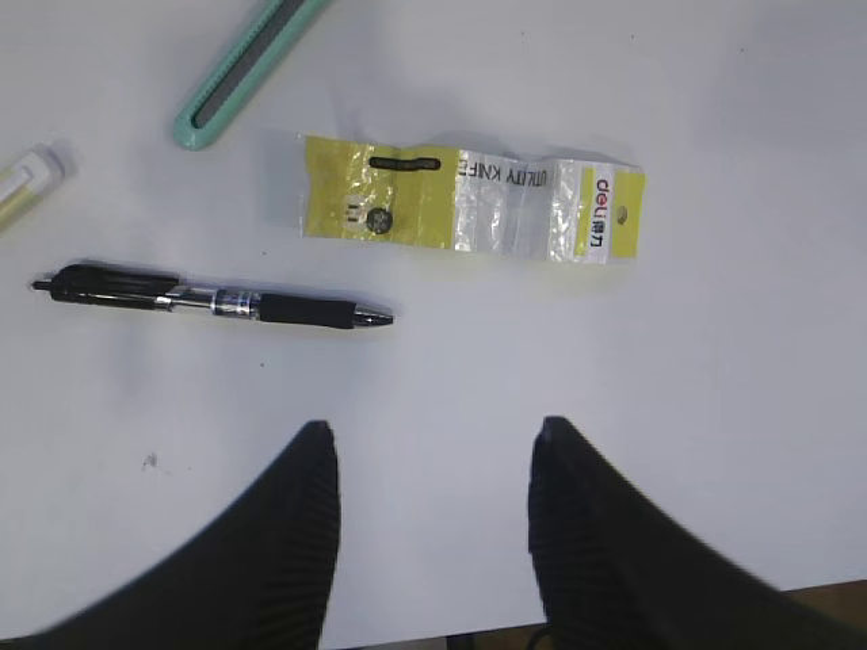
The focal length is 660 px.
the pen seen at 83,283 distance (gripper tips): 8.1 in
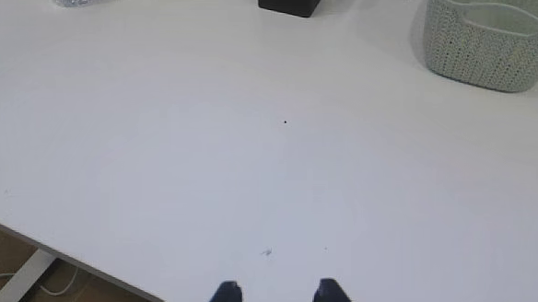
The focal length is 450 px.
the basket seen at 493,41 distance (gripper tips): 17.1 in
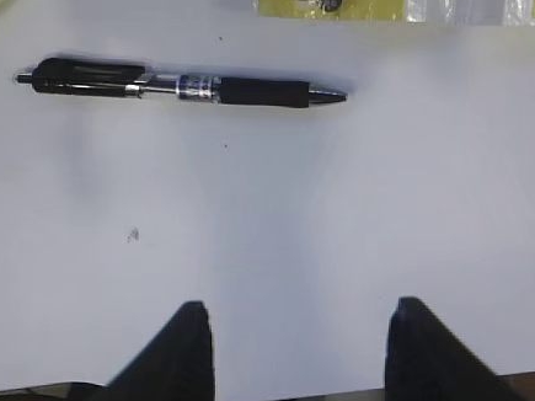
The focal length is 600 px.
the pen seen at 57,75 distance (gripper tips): 7.6 in
